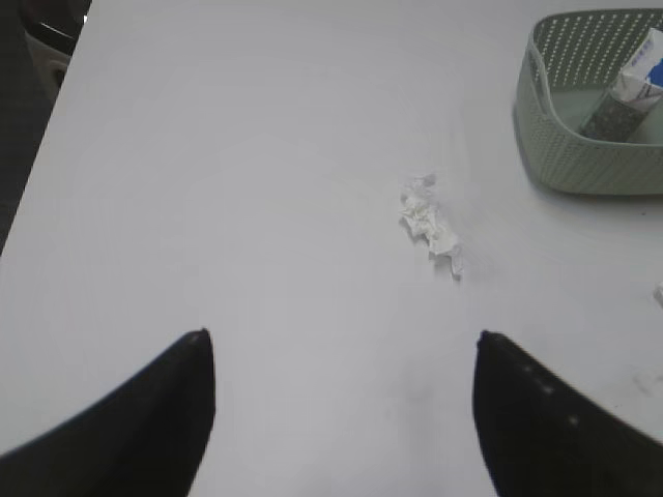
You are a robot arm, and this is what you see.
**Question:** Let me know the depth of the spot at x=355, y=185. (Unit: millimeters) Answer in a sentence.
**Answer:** The camera sees the spot at x=355, y=185 at a depth of 483 mm.

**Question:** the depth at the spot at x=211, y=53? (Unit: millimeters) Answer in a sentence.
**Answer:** The range from the camera to the spot at x=211, y=53 is 566 mm.

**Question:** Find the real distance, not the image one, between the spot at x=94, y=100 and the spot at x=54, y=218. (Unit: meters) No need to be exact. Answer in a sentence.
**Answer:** The spot at x=94, y=100 and the spot at x=54, y=218 sit about 0.14 m from each other.

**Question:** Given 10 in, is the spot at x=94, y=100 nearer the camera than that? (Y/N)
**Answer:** N

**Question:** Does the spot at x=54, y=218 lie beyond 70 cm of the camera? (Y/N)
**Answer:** N

